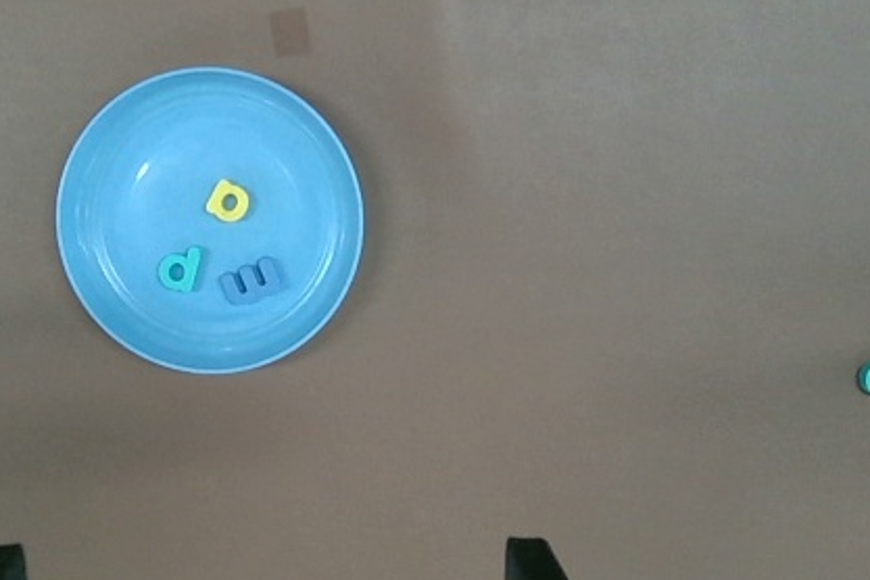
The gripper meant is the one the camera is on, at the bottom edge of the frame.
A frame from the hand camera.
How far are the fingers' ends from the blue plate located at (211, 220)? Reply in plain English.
The blue plate lies roughly 39.1 cm from the fingertips.

